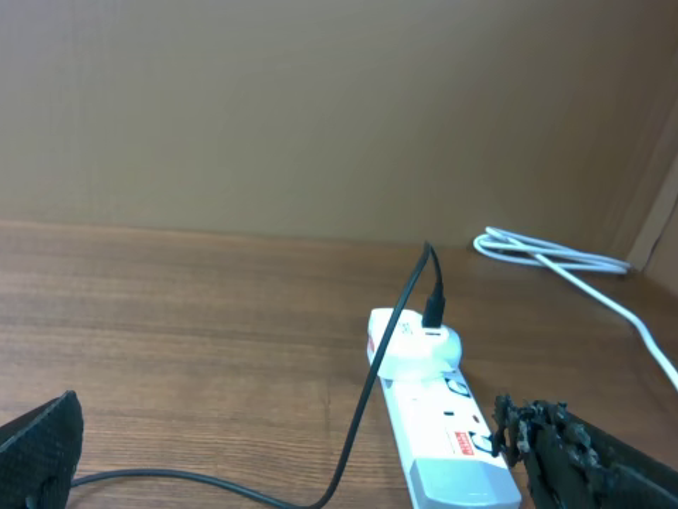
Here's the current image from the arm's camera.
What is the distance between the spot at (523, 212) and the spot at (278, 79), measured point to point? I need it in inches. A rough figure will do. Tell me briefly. Close to 15in.
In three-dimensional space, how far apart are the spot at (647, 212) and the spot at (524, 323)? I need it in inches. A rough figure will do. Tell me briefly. Straight line: 13in.
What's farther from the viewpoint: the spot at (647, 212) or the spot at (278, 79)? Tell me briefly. Probably the spot at (647, 212).
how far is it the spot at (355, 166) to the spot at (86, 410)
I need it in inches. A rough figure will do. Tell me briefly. Approximately 17in.
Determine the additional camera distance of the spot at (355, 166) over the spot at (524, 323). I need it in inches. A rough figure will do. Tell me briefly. Close to 4in.
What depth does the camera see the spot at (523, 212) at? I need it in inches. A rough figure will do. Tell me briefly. Close to 26in.
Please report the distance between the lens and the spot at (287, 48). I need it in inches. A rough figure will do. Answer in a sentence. I'd estimate 21in.
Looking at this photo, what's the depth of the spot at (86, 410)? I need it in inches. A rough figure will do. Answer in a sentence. The camera is 12in from the spot at (86, 410).
